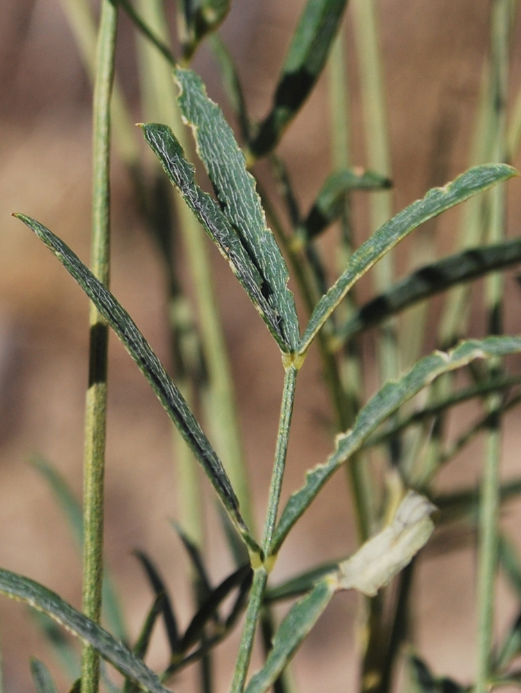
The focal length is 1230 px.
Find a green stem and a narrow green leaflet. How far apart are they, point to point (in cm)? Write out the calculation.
Green stem: at (280, 455), depth ~ 6.1 cm
Narrow green leaflet: at (148, 369), depth ~ 5.9 cm
Difference across the image ~ 0.8 cm
Depth difference = 6.1 - 5.9 = 0.2 cm
Distance = sqrt(difference across the image**2 + depth difference**2) = sqrt(0.8**2 + 0.2**2) = 0.8 cm
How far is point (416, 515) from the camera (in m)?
0.07
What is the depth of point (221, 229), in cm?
6.0
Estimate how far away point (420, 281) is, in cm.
8.8
